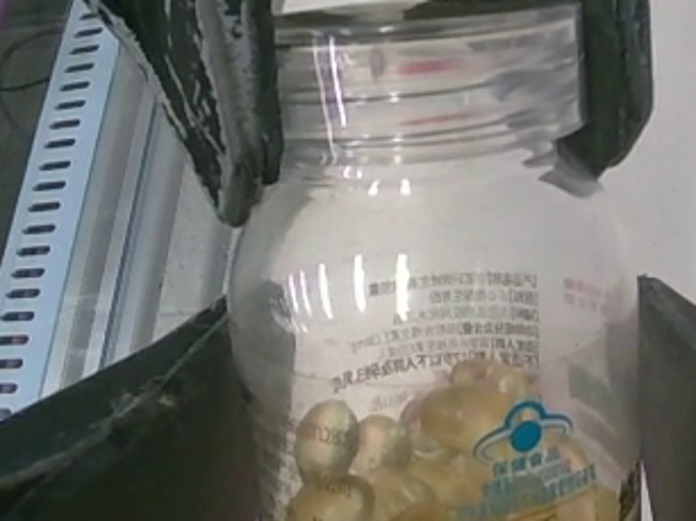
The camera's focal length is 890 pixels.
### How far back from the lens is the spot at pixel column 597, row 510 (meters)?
It's 0.106 m away.

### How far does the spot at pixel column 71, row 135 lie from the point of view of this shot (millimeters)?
The camera is 451 mm from the spot at pixel column 71, row 135.

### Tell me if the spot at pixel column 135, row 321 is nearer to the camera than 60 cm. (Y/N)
Y

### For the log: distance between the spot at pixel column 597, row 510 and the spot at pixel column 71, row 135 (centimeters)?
Around 39.3 cm, point to point.

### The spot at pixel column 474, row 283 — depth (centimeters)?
It's 9.4 cm away.

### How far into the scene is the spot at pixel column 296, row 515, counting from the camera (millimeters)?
110 mm or so.

